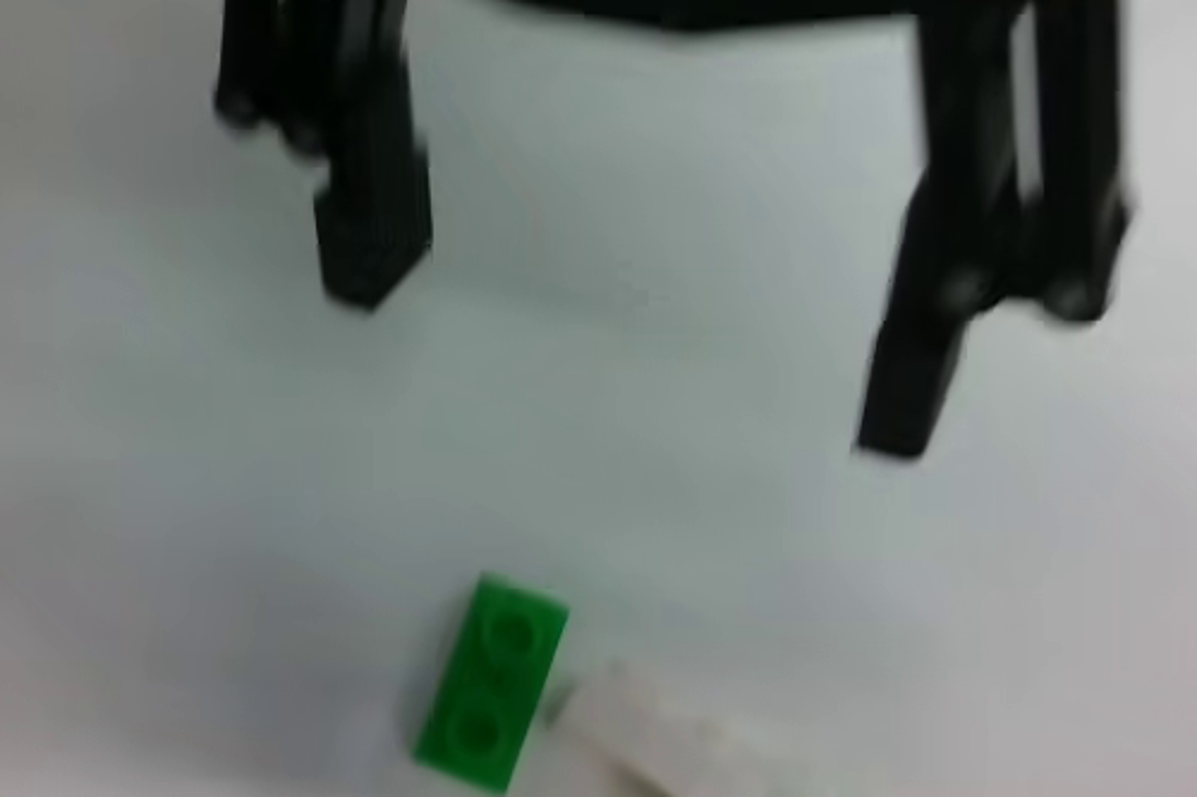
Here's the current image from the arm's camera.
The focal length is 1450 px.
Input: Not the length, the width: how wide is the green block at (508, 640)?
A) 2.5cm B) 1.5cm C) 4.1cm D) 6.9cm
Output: B)
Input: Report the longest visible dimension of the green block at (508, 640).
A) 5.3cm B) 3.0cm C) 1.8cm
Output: B)
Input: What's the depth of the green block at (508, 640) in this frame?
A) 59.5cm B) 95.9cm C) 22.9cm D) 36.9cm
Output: C)
